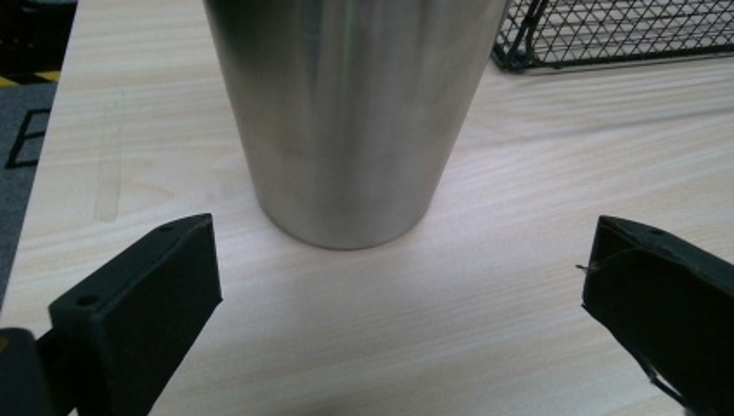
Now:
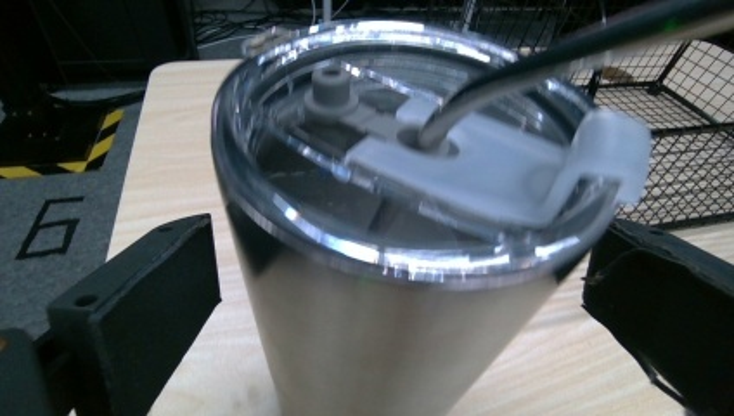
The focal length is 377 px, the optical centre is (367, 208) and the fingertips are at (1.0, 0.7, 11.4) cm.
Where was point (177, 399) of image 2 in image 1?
[142, 191]
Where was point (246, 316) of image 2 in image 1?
[223, 122]
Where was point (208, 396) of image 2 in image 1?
[178, 189]
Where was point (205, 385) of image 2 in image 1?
[174, 180]
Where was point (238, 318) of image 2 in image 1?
[212, 123]
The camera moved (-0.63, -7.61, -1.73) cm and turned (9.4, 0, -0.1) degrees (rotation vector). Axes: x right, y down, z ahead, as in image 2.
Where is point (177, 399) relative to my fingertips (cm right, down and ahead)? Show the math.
Same point in image 1: (142, 191)
Lens distortion: small
Without the rotation = (142, 191) rotated by (-9.4, 0, 0.1) degrees = (141, 253)
Disparity in y = 253 - 399 = -146 px
Pixels from centre = 253 - 208 = 45 px
Depth = (focal length * move down - pixels from centre * move ahead) / disparity = (377 * (-7.61) - 45 * (-1.73)) / (-146) = (-2868.97 - (-77.85)) / (-146) = -2791.12 / (-146) = 19.1 cm
Right of the camera = (x - centre x) * depth / focal length = (177 - 367) * 19.1 / 377 = -9.6 cm
Down from the camera = (y - centre y) * depth / focal length = (399 - 208) * 19.1 / 377 = 9.7 cm
From the fingertips = (right, down, depth) - fingertips = (-9.6, 9.7, 19.1) - (1.0, 0.7, 11.4) = (-10.6, 9.0, 7.7) cm
Between the fingers? no
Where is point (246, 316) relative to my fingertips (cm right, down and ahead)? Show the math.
Same point in image 1: (223, 122)
Lens distortion: small
Without the rotation = (223, 122) rotated by (-9.4, 0, 0.1) degrees = (226, 185)
Disparity in y = 185 - 316 = -131 px
Pixels from centre = 185 - 208 = -23 px
Depth = (focal length * move down - pixels from centre * move ahead) / disparity = (377 * (-7.61) - (-23) * (-1.73)) / (-131) = (-2868.97 - 39.79) / (-131) = -2908.76 / (-131) = 22.2 cm
Right of the camera = (x - centre x) * depth / focal length = (246 - 367) * 22.2 / 377 = -7.1 cm
Down from the camera = (y - centre y) * depth / focal length = (316 - 208) * 22.2 / 377 = 6.4 cm
From the fingertips = (right, down, depth) - fingertips = (-7.1, 6.4, 22.2) - (1.0, 0.7, 11.4) = (-8.1, 5.7, 10.8) cm
Between the fingers? no
